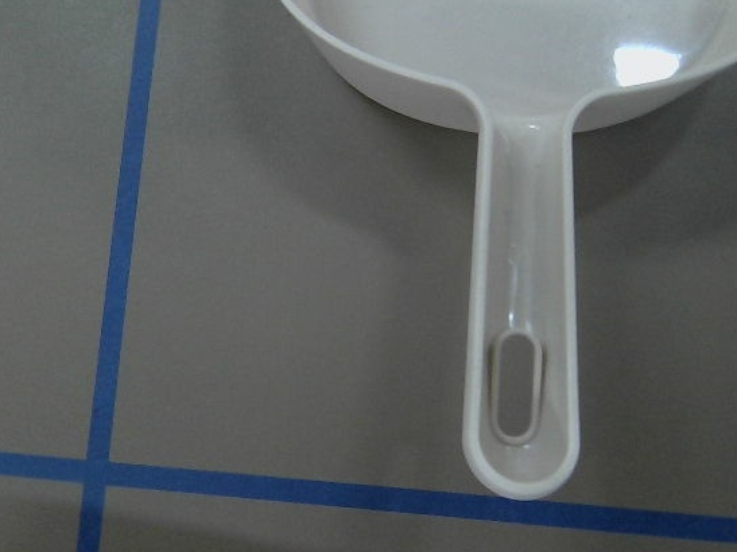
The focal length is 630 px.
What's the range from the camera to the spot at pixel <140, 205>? 28.4cm
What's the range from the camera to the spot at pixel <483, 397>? 17.8cm
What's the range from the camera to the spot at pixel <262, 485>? 26.5cm
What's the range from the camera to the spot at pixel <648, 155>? 26.7cm
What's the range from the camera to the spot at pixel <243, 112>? 28.5cm
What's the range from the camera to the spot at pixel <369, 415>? 26.4cm
